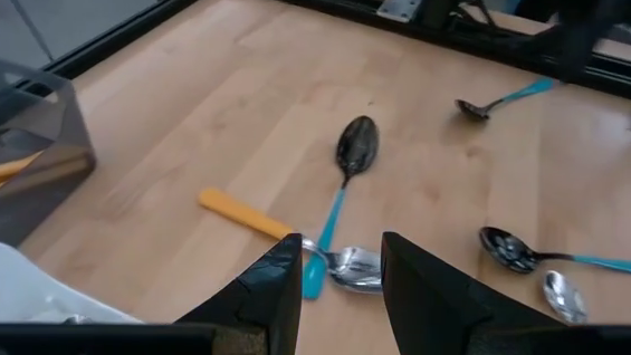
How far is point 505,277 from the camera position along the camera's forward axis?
0.998 feet

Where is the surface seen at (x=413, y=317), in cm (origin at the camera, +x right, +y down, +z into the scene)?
(2.2, 3.1, 8.0)

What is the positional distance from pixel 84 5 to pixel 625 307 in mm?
2820

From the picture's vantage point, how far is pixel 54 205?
30.3 cm

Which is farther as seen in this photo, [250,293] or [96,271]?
[96,271]

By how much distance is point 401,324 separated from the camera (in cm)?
8.7

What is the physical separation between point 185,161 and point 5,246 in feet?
0.578

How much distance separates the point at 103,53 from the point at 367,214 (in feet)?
1.296

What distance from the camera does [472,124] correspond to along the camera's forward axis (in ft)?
1.447

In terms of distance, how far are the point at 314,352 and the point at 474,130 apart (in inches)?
12.48

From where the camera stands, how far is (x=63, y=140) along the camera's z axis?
295 millimetres

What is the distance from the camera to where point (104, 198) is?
1.047ft

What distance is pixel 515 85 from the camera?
0.507 meters

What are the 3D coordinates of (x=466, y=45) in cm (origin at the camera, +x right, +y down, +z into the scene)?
(22.3, -19.6, 54.9)

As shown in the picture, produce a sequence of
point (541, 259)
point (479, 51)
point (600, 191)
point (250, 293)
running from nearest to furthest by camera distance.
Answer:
1. point (250, 293)
2. point (541, 259)
3. point (600, 191)
4. point (479, 51)

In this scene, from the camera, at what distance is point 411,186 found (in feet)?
1.192

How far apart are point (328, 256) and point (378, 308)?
55 mm

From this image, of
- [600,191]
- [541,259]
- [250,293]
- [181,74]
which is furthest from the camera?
[181,74]

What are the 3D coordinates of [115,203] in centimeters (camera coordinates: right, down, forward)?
(-17.9, 2.4, 31.6)

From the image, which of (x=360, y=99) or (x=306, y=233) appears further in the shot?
(x=360, y=99)

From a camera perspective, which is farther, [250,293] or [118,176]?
[118,176]

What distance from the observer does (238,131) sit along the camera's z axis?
0.394 m

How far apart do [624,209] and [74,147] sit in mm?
530
